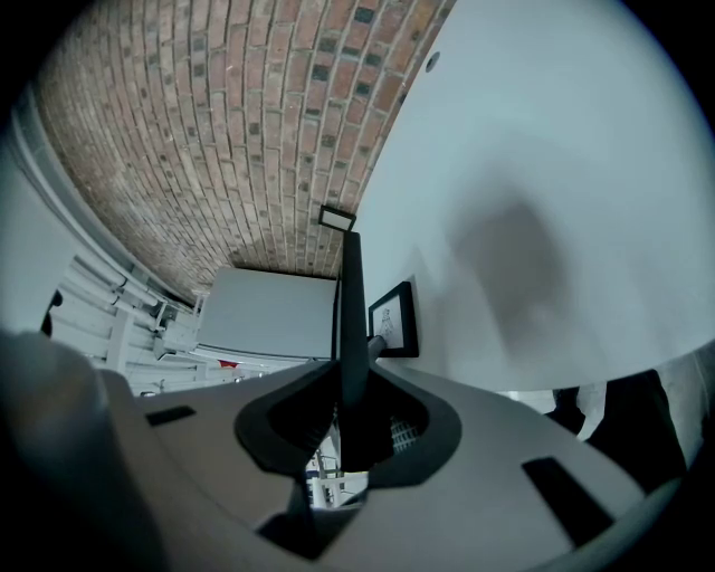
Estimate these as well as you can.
Q1. Please report the distance between the lens and the thin dark strip at 351,302.
A1. 11.1 cm

Q2. Find the distance between pixel 421,296 and the camera.
A2. 23.1 cm

Q3. Depth estimate for pixel 278,169, please.
A3. 51.1 cm

Q4. I'd like the distance from the camera to pixel 358,131.
A4. 41.2 cm

Q5. Does the camera see pixel 218,368 at a greater distance than pixel 342,141? (yes/no)
A5. yes

Q6. Measure pixel 209,296 to pixel 278,169, straight line.
A6. 83.9 cm

Q7. Calculate the distance from the thin dark strip at 351,302 to pixel 218,368.
A7. 470.4 cm

Q8. Estimate depth: pixel 315,336.
A8. 92.8 cm

